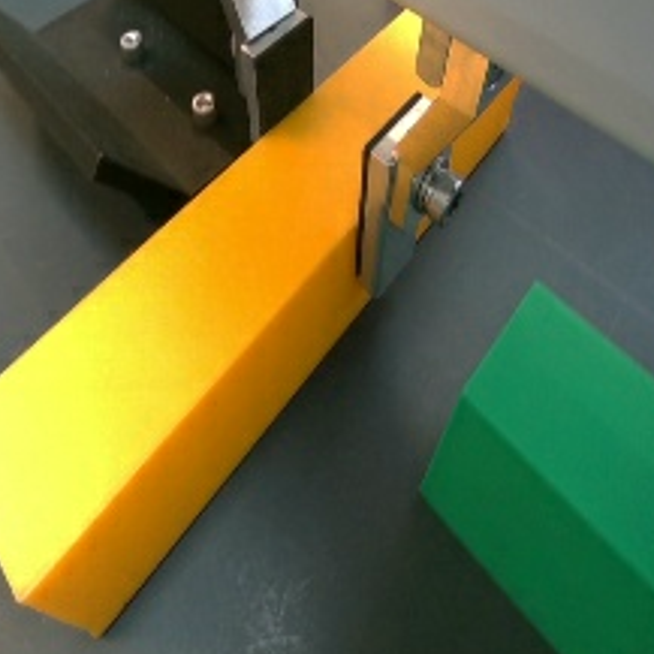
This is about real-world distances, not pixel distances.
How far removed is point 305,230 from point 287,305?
17 mm

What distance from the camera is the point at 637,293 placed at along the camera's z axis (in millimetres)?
165

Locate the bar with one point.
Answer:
(330, 137)

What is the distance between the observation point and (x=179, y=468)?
10.7 cm

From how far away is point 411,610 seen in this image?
0.398 ft

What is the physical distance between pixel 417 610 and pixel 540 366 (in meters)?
0.057

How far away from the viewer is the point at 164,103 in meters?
0.191

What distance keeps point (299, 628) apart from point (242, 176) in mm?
90

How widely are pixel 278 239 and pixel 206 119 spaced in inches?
3.35

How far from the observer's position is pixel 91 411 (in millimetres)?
98

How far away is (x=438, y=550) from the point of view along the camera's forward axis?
0.419 feet

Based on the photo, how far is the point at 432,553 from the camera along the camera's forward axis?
12.7cm

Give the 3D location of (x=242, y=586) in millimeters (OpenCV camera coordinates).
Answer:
(-22, 51, 122)

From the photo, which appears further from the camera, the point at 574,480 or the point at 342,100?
the point at 342,100

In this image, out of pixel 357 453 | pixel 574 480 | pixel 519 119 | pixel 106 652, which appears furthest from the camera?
pixel 519 119

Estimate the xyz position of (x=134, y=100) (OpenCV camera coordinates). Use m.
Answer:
(-0.081, -0.071, 0.191)

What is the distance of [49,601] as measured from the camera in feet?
0.293

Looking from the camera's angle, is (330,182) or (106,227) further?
(106,227)
